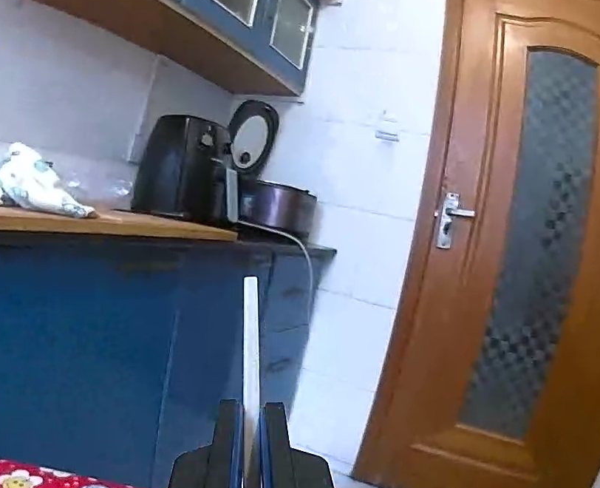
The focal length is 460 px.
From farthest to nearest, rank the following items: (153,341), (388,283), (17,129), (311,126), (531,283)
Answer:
1. (311,126)
2. (388,283)
3. (531,283)
4. (17,129)
5. (153,341)

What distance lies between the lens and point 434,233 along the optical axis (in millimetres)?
1431

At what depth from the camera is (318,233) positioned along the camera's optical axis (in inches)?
63.18

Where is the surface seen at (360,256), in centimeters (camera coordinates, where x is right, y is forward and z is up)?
(20.7, 154.6, -4.2)

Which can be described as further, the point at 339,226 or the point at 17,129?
the point at 339,226

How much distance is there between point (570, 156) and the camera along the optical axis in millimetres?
1275

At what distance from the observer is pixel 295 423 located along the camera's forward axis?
5.261 feet

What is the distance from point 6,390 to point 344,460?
1.299m

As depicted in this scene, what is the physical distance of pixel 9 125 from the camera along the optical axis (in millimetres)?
930

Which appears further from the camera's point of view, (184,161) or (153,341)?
(184,161)

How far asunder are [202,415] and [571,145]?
137.1 cm

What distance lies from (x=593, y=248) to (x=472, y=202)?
1.421 feet

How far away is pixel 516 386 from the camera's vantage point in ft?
4.312

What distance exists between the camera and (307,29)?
5.139 ft

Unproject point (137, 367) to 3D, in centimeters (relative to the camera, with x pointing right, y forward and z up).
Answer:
(-30.4, 79.9, -23.0)

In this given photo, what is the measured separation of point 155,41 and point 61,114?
0.357 meters

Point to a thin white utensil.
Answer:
(251, 351)

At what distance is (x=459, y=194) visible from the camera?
140.4 centimetres
